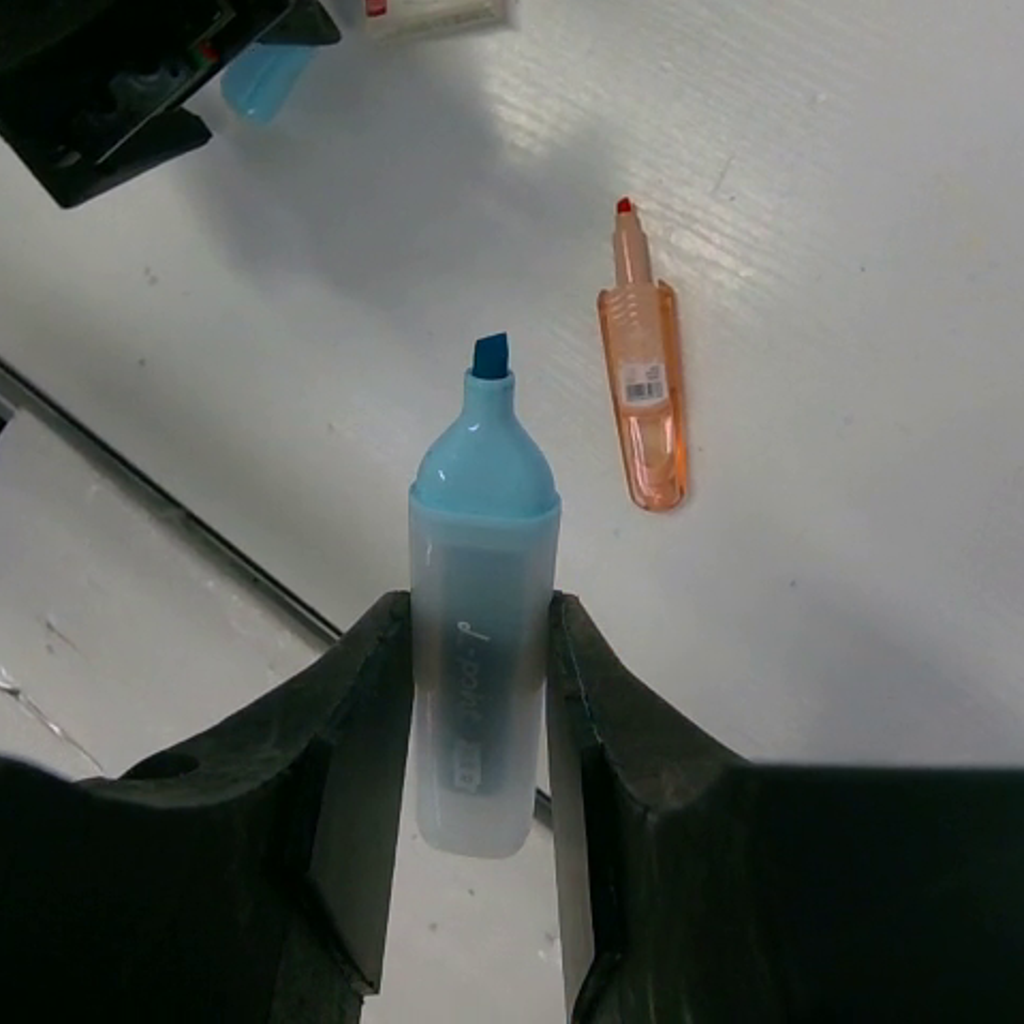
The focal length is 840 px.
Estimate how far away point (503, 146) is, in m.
0.32
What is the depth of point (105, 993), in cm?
4.3
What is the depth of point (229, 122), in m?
0.36
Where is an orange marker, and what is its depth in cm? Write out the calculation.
Position in the image: (638, 317)
Edges: (623, 200), (662, 509)
Size in pixels = sqrt((662 - 623)^2 + (509 - 200)^2) = 311 px
Real size ≈ 11.3 cm
Distance from the camera = focal length * real size / size in pixels = 840 * 11.3 / 311 = 30.5 cm
